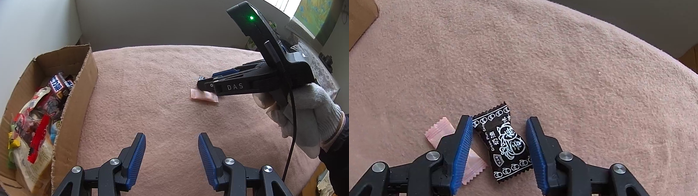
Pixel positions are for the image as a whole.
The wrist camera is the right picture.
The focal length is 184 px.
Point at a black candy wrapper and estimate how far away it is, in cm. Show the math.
Location: (503, 144)
Endpoints: (487, 149), (519, 135)
Apparent size = √((519 − 487)² + (149 − 135)²) = 35 px
Physical size ≈ 2.2 cm
Depth = focal length × physical size / apparent size = 184 × 2.2 / 35 = 11.6 cm
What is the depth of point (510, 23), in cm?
15.7
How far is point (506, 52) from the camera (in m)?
0.14
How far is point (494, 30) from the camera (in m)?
0.16
